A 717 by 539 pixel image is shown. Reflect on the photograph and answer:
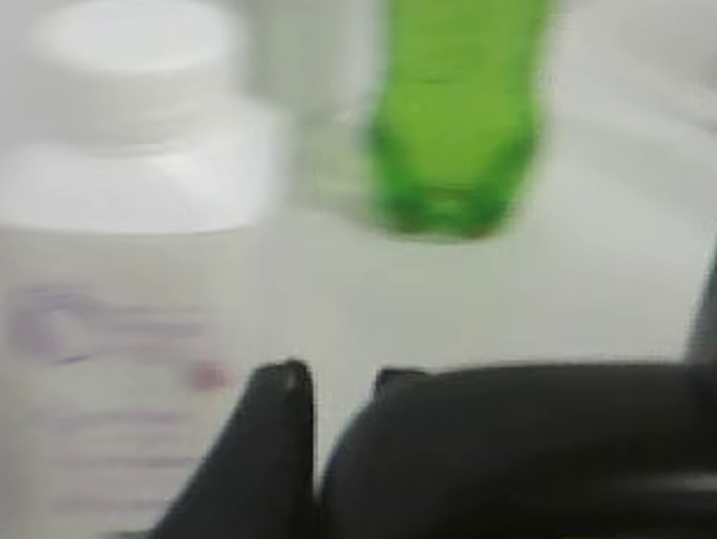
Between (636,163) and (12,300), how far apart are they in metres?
0.27

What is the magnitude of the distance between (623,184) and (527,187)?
4.6 cm

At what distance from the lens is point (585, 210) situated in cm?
39.7

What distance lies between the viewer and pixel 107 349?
223mm

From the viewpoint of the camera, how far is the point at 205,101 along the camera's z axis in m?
0.21

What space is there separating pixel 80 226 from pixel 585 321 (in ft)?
0.59

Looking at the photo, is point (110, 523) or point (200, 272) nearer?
point (200, 272)

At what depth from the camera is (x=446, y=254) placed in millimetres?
371

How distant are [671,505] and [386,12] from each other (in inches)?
11.17

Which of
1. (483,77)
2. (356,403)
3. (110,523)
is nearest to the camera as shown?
(110,523)

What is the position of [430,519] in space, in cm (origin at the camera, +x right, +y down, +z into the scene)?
(0.5, 1.7, 8.0)

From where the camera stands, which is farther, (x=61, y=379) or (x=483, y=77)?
(x=483, y=77)

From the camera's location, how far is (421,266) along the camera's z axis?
1.198 feet

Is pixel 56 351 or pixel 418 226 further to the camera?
pixel 418 226

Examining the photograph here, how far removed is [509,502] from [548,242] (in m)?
0.30

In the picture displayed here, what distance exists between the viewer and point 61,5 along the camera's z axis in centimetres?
34.3

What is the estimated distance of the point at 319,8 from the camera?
424 millimetres

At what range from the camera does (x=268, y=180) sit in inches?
8.94

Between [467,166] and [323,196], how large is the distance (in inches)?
2.30

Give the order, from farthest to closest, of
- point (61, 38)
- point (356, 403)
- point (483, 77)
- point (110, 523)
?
1. point (483, 77)
2. point (356, 403)
3. point (110, 523)
4. point (61, 38)

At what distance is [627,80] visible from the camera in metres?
0.49

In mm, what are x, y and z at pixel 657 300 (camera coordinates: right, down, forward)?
(90, 9, 354)

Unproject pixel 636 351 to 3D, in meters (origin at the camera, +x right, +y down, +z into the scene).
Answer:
(0.078, 0.023, 0.331)
